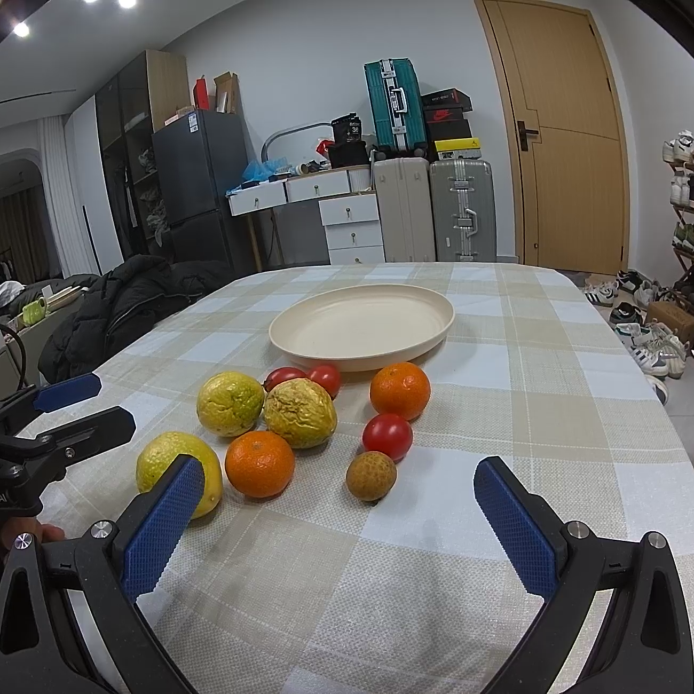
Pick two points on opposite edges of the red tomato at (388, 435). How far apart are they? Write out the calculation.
Physical size ≈ 3.0 cm
Opposite edges: (366, 427), (411, 443)
Apparent size = √((411 − 366)² + (443 − 427)²) = 48 px
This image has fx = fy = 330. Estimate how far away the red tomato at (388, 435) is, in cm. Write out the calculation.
Distance from the camera = focal length × physical size / apparent size = 330 × 3.0 / 48 = 20.6 cm
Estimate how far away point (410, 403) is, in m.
0.22
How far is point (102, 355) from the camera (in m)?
0.69
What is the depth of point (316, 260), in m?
2.50
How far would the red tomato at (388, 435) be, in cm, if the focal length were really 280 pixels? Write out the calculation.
Distance from the camera = focal length × physical size / apparent size = 280 × 3.0 / 48 = 17.5 cm
